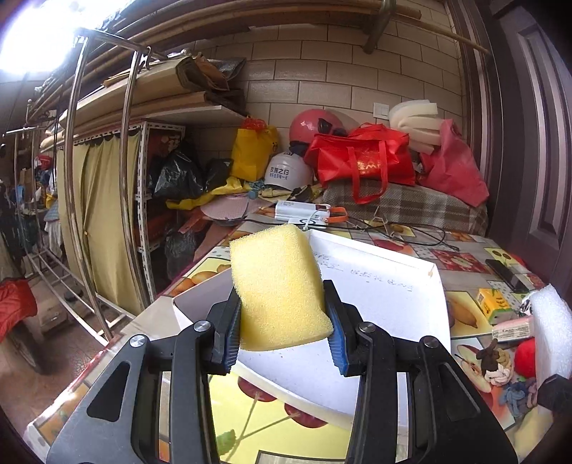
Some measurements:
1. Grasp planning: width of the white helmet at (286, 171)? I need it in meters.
About 0.192 meters.
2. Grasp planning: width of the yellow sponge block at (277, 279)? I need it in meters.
About 0.039 meters.
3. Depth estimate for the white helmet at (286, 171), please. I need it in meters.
The depth is 0.867 meters.
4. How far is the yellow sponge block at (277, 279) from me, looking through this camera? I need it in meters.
I'd estimate 0.099 meters.
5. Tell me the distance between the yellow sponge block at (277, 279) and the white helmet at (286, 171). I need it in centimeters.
Estimated: 81.6 centimeters.
